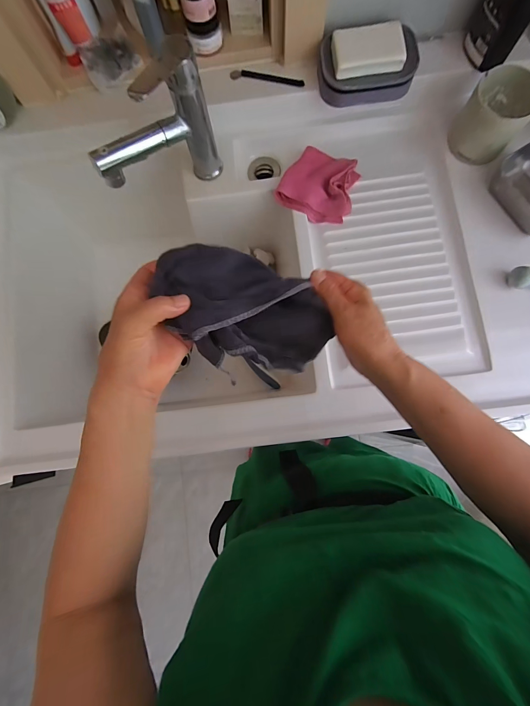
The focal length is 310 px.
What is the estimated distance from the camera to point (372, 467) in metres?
0.38

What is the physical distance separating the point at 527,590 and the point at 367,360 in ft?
0.66

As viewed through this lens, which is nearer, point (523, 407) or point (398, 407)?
point (398, 407)

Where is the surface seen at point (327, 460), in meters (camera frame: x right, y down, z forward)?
(0.082, 0.143, 0.391)

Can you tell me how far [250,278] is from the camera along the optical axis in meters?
0.32

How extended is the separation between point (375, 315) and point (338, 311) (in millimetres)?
36

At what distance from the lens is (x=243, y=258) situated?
315mm

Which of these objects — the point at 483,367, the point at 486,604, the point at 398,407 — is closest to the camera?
the point at 486,604

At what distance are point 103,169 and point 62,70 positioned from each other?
0.888ft

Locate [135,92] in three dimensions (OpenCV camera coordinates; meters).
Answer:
(-0.148, -0.295, 0.377)

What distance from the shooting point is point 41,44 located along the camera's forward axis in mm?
510

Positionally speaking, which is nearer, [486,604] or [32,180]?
[486,604]

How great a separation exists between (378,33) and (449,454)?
625 millimetres

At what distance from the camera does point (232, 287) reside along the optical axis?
307 mm

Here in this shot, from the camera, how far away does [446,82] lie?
577 mm

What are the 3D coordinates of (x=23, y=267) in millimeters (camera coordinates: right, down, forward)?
(-452, -155, 590)

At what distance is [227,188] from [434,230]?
1.210 feet

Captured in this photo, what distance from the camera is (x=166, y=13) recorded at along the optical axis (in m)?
0.53

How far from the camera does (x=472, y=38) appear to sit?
0.53m

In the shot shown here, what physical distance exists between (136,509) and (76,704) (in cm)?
13.7

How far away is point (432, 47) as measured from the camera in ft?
1.86

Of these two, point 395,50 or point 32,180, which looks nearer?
point 395,50

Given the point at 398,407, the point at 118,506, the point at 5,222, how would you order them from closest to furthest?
the point at 118,506 → the point at 398,407 → the point at 5,222
